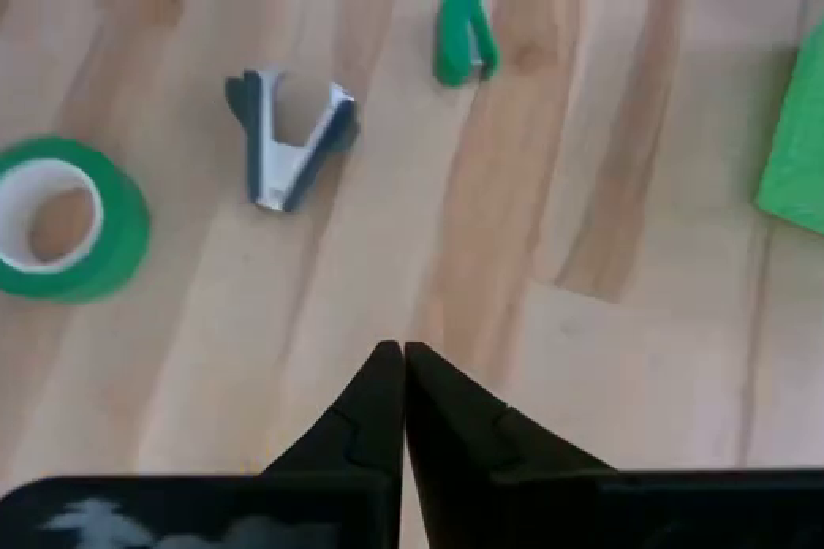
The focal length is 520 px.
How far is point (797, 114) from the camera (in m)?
0.214
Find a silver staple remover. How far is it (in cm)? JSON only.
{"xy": [279, 165], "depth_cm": 20.4}
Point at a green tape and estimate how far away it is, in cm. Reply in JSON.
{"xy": [52, 220], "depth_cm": 21.0}
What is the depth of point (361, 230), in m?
0.214
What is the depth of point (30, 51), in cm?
22.0
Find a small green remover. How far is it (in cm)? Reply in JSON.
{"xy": [462, 38], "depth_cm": 21.6}
